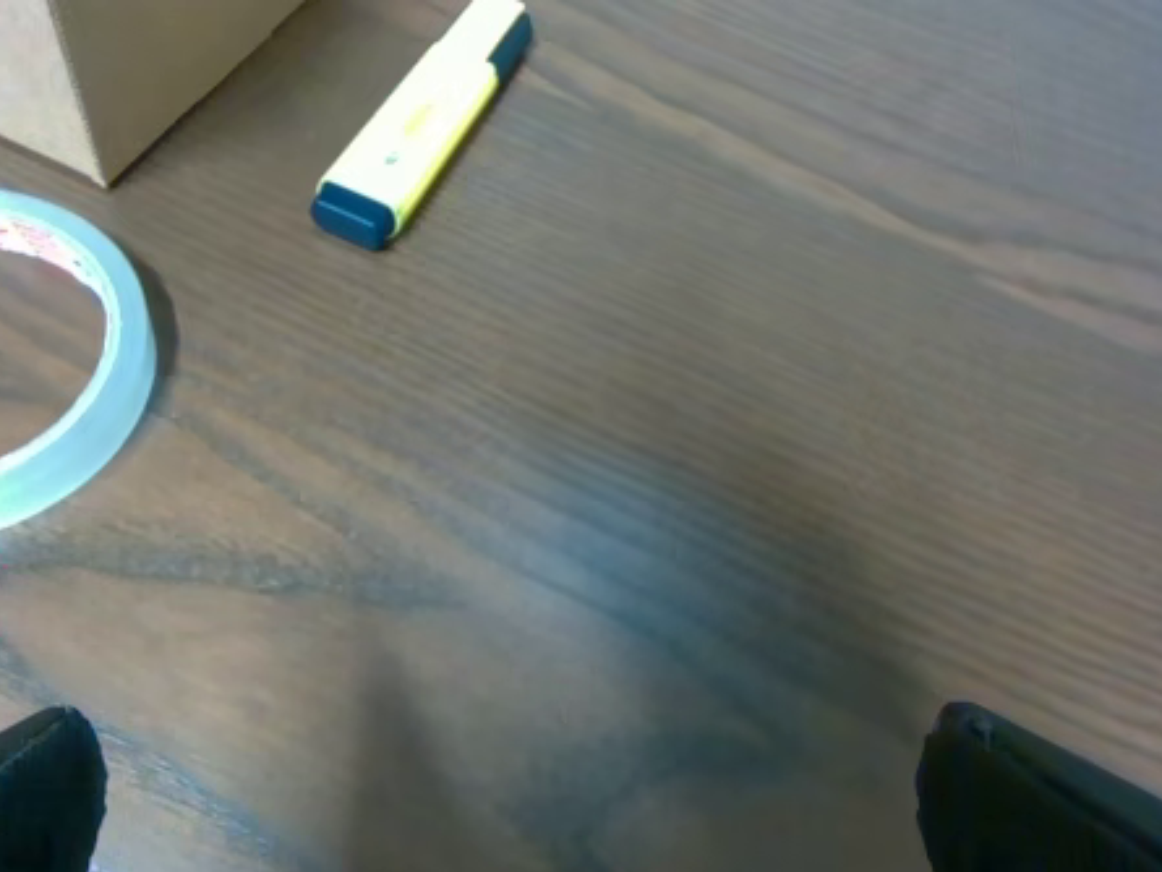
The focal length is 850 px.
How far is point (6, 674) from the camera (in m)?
0.173
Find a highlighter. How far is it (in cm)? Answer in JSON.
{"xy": [372, 186], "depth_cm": 23.6}
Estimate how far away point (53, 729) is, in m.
0.087
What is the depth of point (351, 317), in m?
0.230
